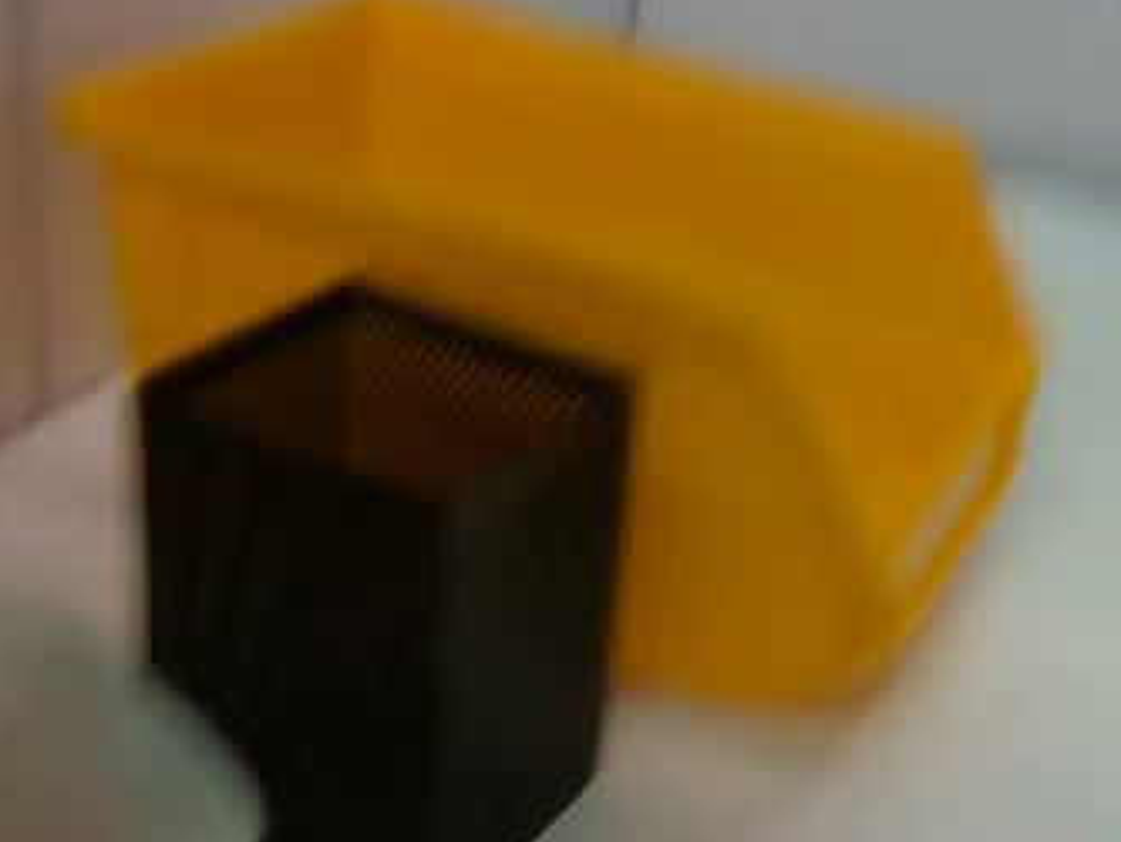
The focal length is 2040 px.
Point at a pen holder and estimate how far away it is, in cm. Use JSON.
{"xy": [385, 597], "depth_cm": 37.5}
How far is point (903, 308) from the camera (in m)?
0.563
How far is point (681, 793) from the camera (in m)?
0.464
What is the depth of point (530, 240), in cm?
44.7
